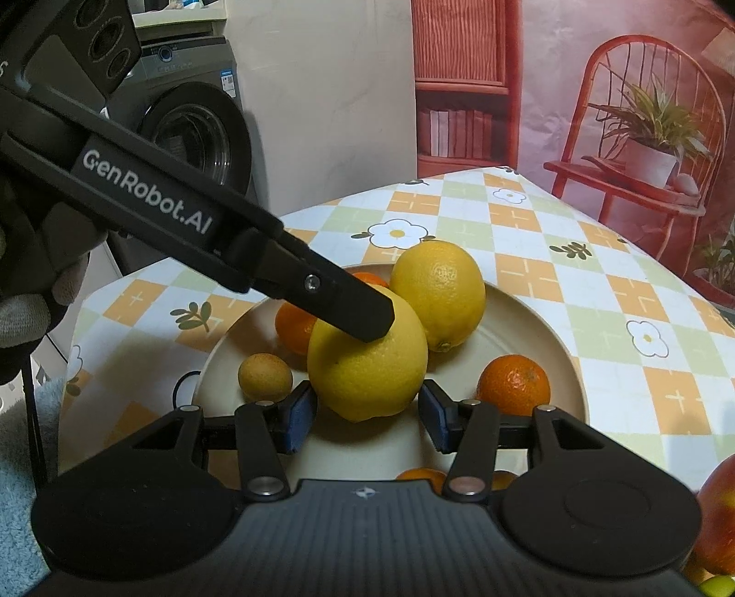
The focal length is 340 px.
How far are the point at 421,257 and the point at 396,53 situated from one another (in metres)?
0.89

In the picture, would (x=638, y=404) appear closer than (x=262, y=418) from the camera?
No

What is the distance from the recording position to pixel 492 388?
0.479 ft

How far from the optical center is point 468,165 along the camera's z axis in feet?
2.12

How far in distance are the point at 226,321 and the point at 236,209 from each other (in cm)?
18.2

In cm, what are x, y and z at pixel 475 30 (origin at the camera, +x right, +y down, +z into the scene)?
(20.3, -50.2, 46.0)

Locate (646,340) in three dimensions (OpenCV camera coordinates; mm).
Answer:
(210, 28, 191)

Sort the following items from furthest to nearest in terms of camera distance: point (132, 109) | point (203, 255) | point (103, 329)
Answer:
point (132, 109)
point (103, 329)
point (203, 255)

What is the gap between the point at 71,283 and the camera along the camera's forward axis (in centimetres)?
9.5

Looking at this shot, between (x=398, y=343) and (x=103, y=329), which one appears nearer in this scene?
(x=398, y=343)

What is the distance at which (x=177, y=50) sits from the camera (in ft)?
2.11

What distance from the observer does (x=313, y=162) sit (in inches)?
42.47

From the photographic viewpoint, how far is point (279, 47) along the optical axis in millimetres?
826

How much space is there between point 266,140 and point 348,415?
115.4cm

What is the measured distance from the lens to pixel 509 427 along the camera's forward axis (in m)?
0.09

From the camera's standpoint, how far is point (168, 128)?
2.509 feet

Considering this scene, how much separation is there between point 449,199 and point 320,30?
2.725ft

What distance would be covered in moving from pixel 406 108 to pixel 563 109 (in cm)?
48.5

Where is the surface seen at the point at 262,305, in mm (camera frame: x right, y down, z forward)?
(-62, 2, 202)

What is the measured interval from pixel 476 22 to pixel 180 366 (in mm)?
691

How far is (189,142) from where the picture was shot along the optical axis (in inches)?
34.90

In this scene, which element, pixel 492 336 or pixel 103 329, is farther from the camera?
pixel 103 329

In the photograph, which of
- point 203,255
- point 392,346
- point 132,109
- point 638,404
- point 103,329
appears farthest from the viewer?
point 132,109
